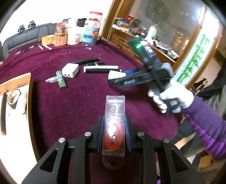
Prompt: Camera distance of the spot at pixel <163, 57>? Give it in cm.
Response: 77.9 centimetres

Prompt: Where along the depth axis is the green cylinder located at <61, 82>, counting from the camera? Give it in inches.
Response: 8.5 inches

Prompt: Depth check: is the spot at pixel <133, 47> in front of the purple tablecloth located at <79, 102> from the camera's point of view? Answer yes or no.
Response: yes

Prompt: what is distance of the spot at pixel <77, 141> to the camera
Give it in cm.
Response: 6.2 centimetres

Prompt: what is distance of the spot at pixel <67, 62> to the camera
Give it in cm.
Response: 30.2 centimetres

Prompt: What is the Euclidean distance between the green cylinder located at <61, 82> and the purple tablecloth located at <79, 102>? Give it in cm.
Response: 8.5 centimetres

